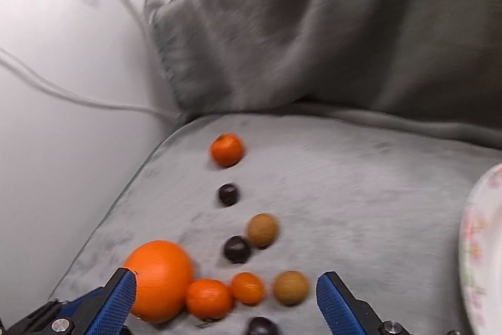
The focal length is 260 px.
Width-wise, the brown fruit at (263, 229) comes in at 2.7 centimeters.
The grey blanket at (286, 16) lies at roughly 20.1 centimeters from the camera.
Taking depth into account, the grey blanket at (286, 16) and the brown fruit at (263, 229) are 21.0 centimeters apart.
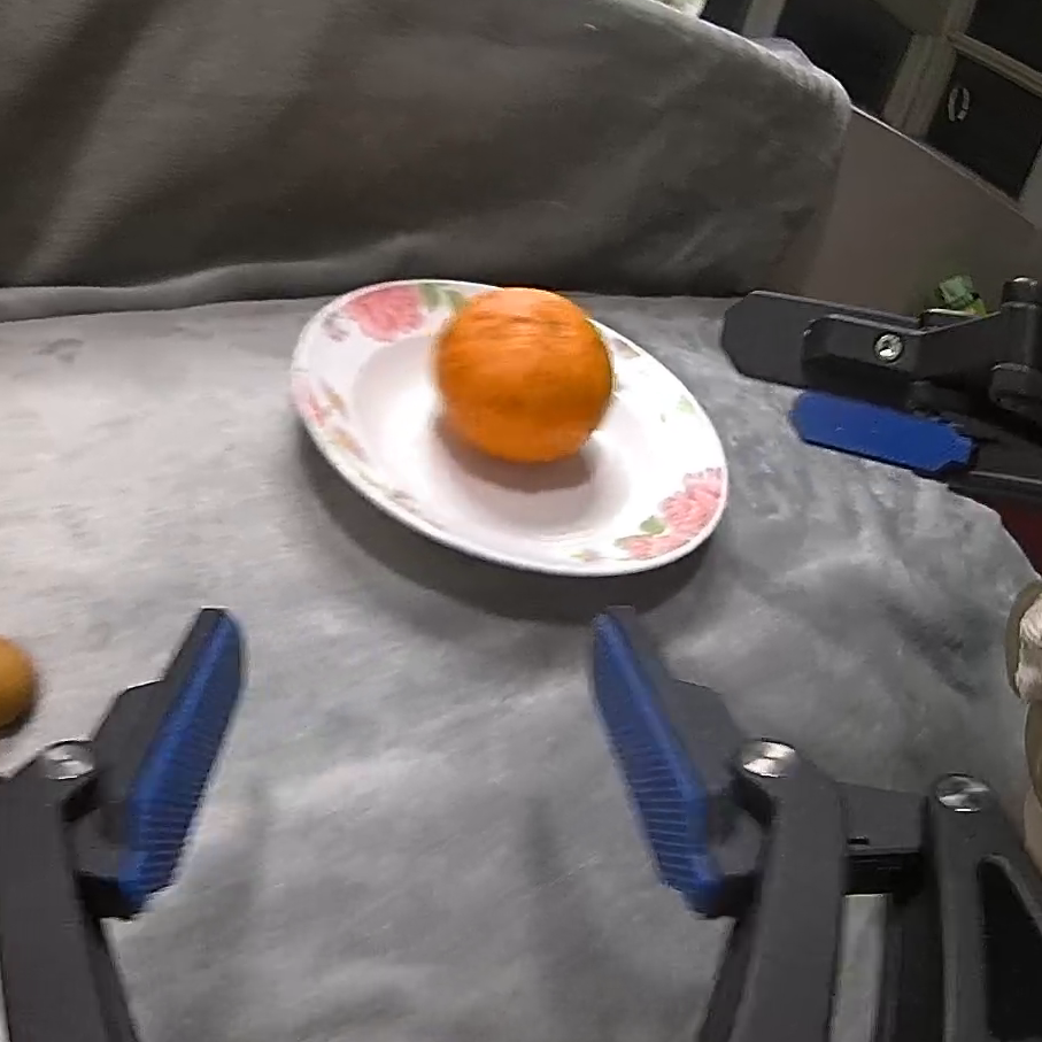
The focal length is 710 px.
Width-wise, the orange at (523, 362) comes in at 6.7 centimeters.
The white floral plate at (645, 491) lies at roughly 27.7 centimeters from the camera.
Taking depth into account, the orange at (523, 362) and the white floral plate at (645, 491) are 7.8 centimeters apart.
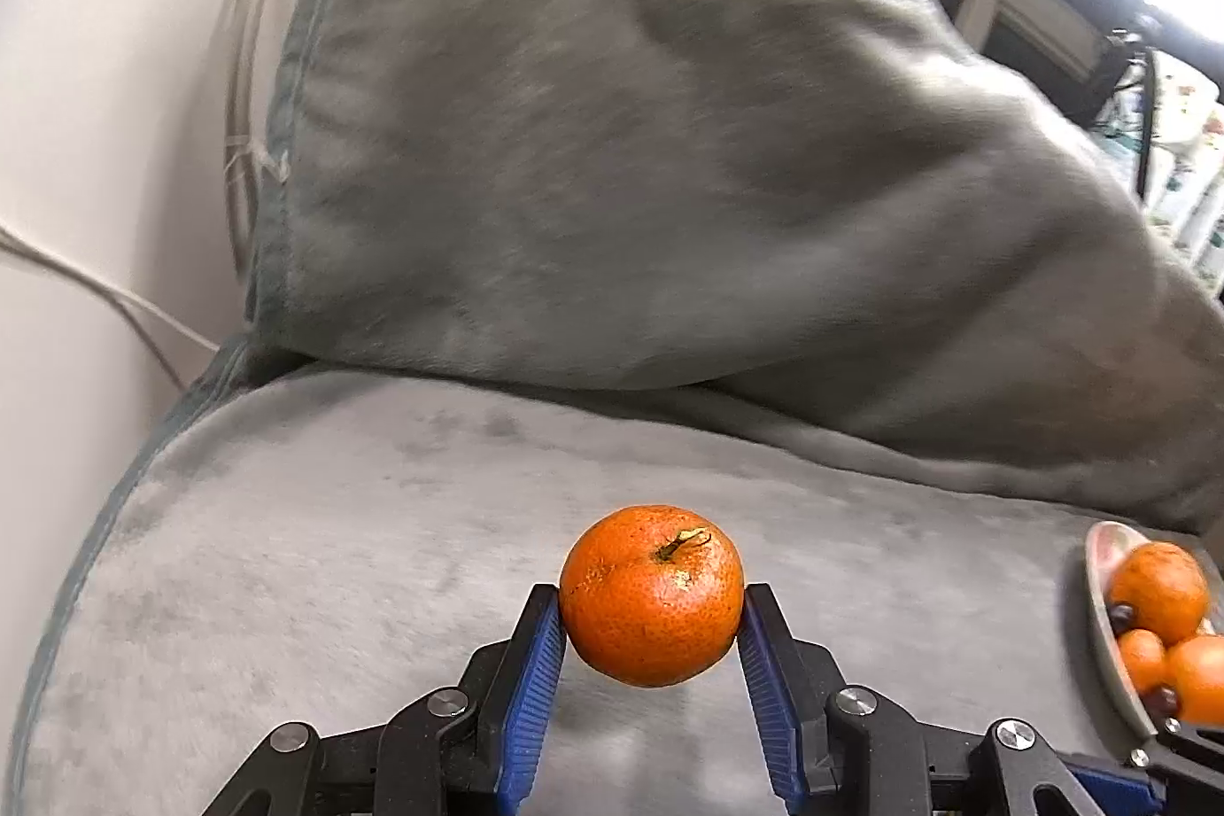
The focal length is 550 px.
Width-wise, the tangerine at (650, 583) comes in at 3.8 centimeters.
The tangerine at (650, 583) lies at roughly 10.2 centimeters from the camera.
